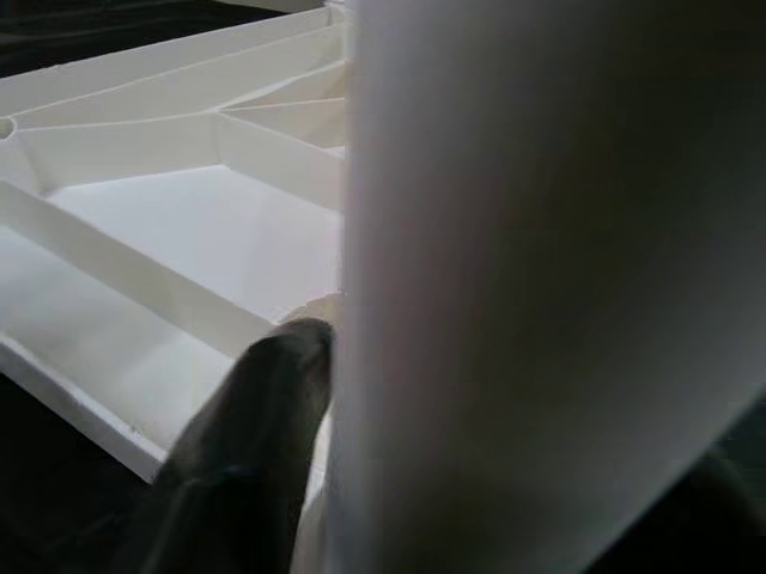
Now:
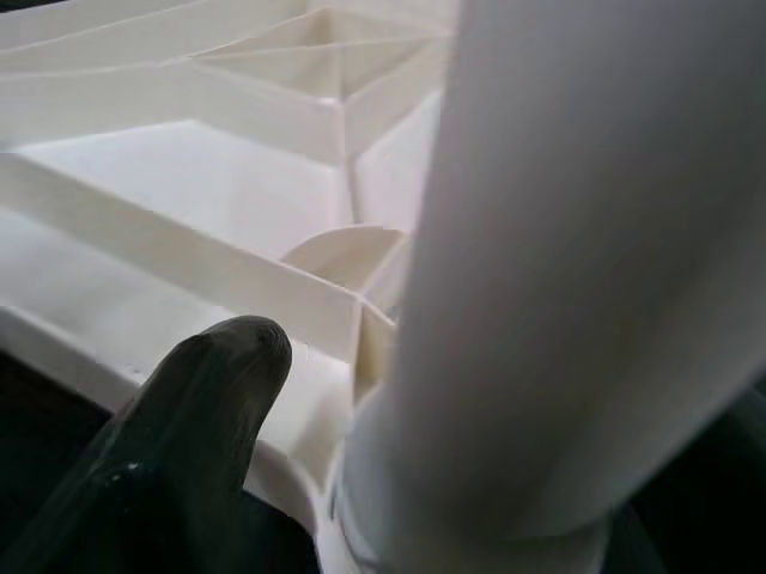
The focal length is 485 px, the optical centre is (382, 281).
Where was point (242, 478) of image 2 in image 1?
on the gripper
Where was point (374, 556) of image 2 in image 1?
out of view
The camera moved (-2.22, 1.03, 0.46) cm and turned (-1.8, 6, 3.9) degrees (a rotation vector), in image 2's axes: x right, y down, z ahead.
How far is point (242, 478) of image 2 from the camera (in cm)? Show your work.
In image 1: it moves with the camera, so can't triangulate
Depth by eye ≈ 6.6 cm
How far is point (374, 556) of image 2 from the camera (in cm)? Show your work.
In image 1: out of view, so can't triangulate
Depth by eye ≈ 6.9 cm
